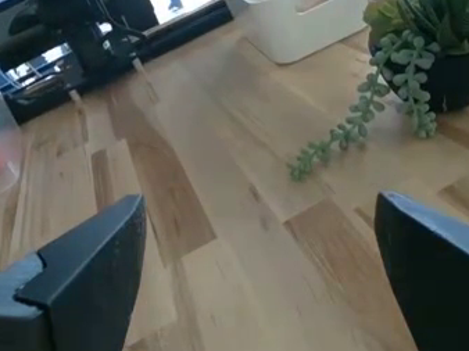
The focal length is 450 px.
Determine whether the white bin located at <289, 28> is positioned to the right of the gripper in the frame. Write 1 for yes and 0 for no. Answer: 1
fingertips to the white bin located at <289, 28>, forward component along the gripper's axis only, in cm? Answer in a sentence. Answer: In the pointing direction, the distance still to close between the jaws and the white bin located at <289, 28> is 41.0 centimetres.
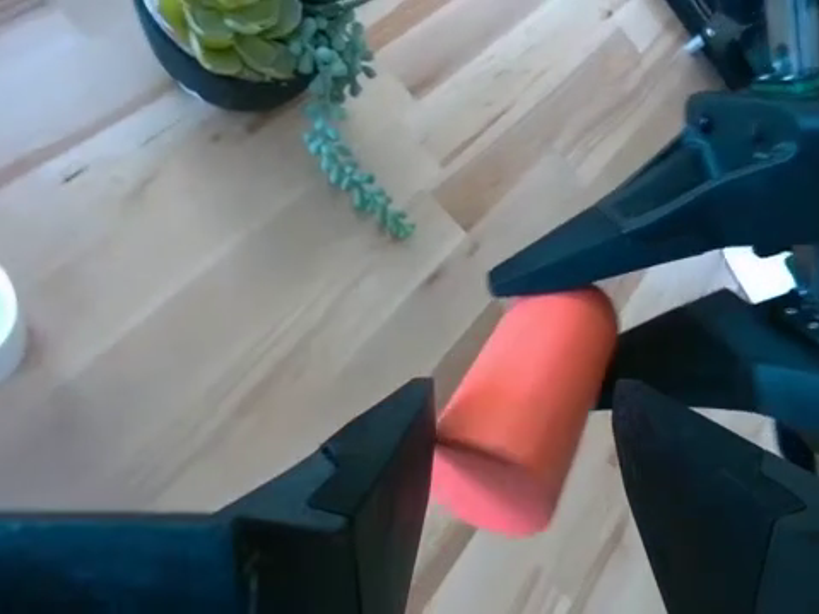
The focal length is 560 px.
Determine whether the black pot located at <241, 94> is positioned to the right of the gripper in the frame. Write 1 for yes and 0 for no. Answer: 0
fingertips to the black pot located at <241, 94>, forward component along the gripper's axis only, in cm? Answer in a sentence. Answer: In the pointing direction, the distance still to close between the jaws and the black pot located at <241, 94> is 21.6 centimetres.
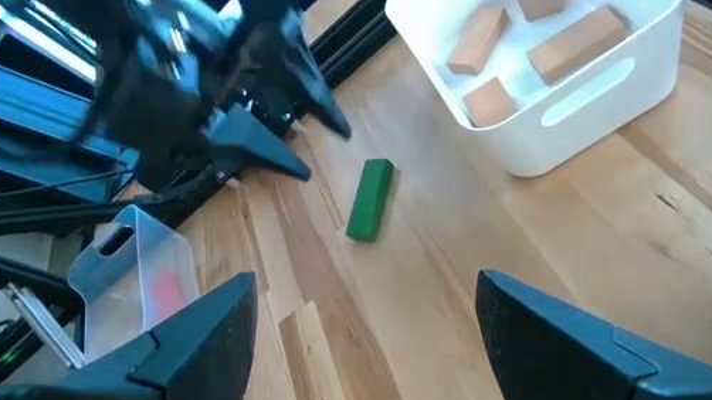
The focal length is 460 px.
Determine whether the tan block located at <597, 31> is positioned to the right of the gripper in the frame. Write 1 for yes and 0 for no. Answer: 1
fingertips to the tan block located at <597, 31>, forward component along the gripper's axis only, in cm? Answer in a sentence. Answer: In the pointing direction, the distance still to close between the jaws and the tan block located at <597, 31> is 26.2 centimetres.
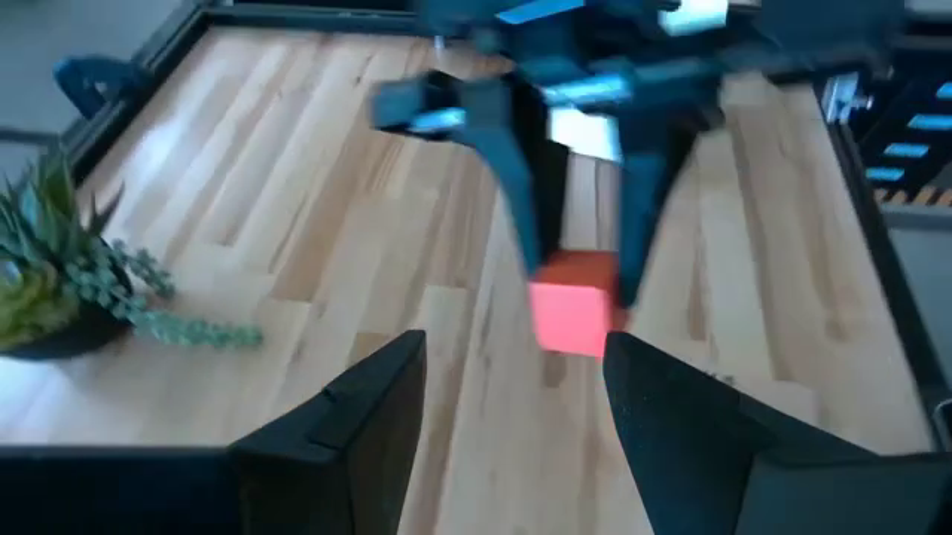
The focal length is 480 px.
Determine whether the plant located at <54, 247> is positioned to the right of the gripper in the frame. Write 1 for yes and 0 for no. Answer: 0
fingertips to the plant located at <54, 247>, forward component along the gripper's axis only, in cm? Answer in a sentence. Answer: In the pointing direction, the distance still to close between the jaws and the plant located at <54, 247> is 21.4 centimetres.
